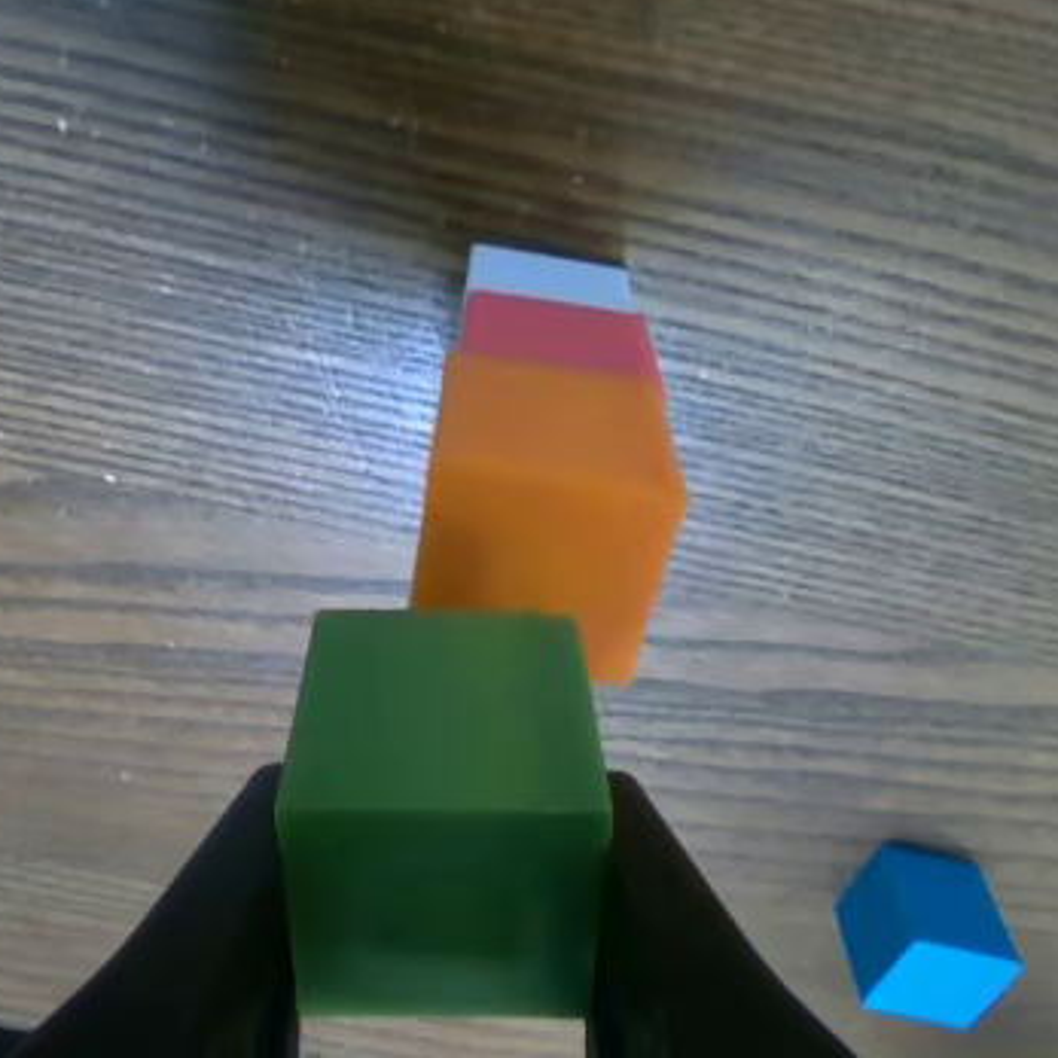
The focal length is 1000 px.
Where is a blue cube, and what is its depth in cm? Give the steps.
Pixel: (934, 955)
Edges: (852, 970), (994, 906)
Apparent span = sqrt((994 - 852)^2 + (970 - 906)^2) = 156 px
True span ≈ 3.4 cm
Depth = focal length * true span / apparent span = 1000 * 3.4 / 156 = 21.8 cm
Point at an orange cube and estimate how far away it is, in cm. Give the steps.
Pixel: (553, 510)
Edges: (427, 502), (675, 535)
Apparent span = sqrt((675 - 427)^2 + (535 - 502)^2) = 250 px
True span ≈ 2.6 cm
Depth = focal length * true span / apparent span = 1000 * 2.6 / 250 = 10.4 cm
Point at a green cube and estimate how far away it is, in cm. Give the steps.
Pixel: (446, 800)
Edges: (275, 812), (608, 812)
Apparent span = 608 - 275 = 333 px
True span ≈ 2.5 cm
Depth = focal length * true span / apparent span = 1000 * 2.5 / 333 = 7.5 cm
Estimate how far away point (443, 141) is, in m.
0.156
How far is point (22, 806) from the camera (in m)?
0.244
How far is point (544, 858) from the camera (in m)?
0.079
